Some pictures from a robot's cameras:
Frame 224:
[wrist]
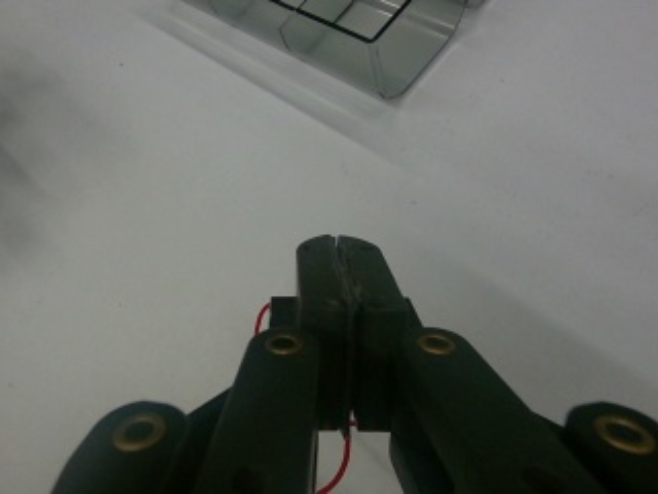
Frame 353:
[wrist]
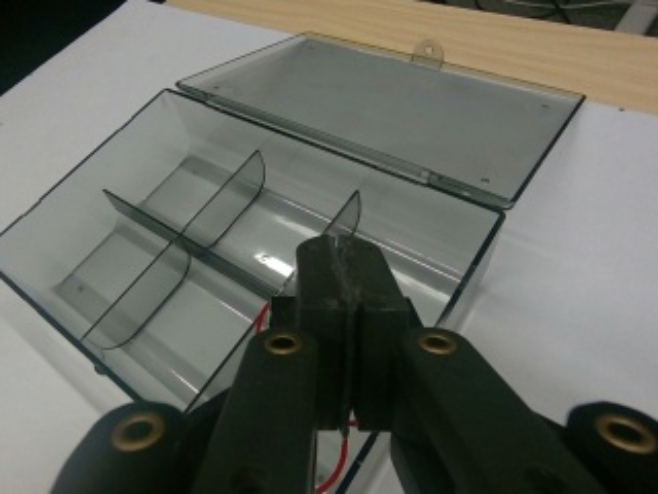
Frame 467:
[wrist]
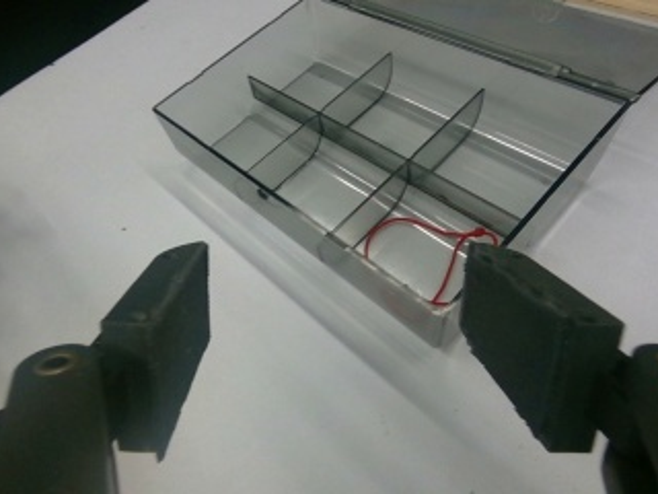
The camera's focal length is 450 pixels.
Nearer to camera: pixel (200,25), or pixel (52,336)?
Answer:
pixel (52,336)
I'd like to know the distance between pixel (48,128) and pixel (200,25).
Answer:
14.2cm
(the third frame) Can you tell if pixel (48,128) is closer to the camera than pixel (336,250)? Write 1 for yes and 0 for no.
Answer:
0
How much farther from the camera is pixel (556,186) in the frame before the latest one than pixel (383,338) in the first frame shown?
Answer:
14.0cm
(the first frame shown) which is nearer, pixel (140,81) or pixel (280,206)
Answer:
pixel (280,206)
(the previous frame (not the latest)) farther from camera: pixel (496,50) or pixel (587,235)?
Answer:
pixel (496,50)
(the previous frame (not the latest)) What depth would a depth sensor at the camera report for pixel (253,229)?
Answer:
22.5cm
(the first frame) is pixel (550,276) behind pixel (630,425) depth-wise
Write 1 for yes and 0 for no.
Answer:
1
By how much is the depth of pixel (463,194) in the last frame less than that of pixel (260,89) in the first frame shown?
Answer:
3.7cm
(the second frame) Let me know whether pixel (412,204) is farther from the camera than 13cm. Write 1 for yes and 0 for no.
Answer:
1
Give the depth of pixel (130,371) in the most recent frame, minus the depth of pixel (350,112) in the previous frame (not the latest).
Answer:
-19.8cm
